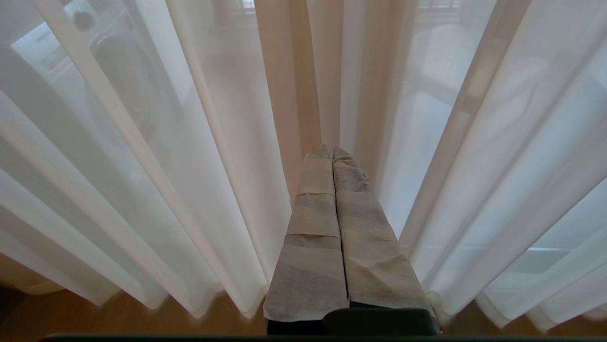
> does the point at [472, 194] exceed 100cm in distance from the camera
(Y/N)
N
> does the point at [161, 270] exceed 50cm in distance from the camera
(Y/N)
Y
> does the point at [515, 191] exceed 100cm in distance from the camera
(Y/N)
N
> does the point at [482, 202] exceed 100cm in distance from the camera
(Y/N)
N
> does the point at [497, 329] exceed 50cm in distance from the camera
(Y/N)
Y
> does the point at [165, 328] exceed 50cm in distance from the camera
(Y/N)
Y
